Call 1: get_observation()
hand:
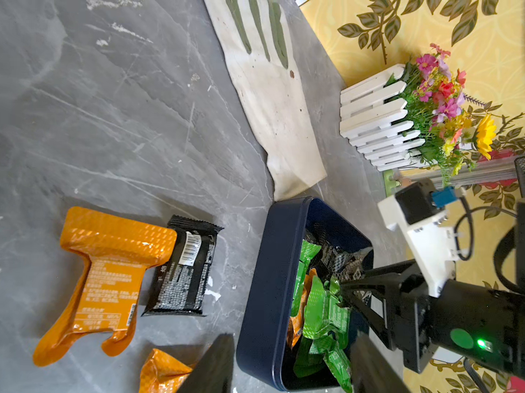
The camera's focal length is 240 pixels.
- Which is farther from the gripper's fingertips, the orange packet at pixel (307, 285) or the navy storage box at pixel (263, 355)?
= orange packet
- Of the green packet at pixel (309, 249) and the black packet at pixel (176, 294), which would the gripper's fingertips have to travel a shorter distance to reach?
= black packet
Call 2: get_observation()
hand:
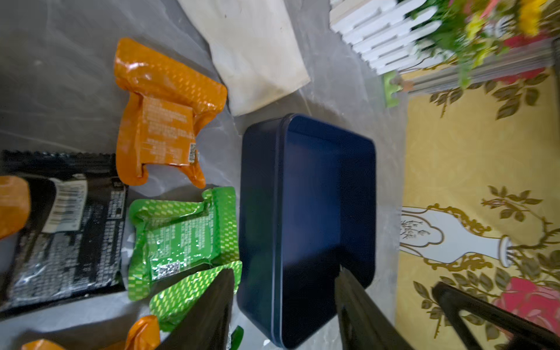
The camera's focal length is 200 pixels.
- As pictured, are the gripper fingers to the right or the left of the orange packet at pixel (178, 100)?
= right
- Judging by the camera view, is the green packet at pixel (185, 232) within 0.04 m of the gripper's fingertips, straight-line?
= No.
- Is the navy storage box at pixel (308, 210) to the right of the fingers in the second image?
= Yes.
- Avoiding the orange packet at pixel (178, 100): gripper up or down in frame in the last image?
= down
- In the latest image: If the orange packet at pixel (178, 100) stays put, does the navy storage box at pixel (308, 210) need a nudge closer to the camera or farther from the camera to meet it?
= closer
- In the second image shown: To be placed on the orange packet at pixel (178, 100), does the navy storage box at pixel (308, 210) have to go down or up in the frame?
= up
